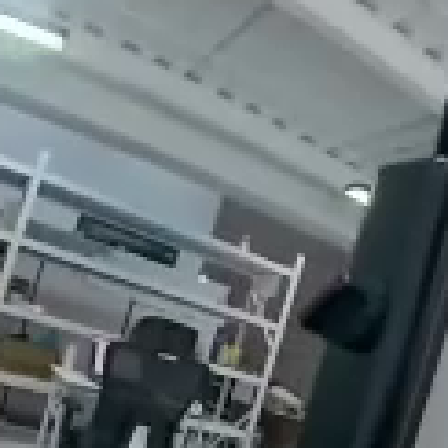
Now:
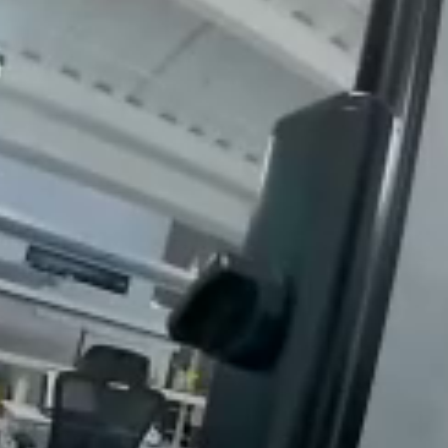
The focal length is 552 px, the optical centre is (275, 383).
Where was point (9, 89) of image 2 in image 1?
[70, 62]
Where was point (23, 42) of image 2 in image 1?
[86, 16]
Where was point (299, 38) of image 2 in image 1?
[360, 23]
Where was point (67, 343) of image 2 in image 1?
[116, 312]
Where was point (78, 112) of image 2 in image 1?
[138, 86]
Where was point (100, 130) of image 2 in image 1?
[159, 105]
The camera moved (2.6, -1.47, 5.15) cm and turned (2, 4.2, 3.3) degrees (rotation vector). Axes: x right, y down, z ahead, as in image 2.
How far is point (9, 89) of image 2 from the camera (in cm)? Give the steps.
Same point in image 1: (70, 62)
Lens distortion: too large to triangulate
Depth ~ 377.1 cm
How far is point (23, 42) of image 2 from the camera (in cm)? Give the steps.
Same point in image 1: (86, 16)
Lens distortion: too large to triangulate
Depth ~ 339.5 cm
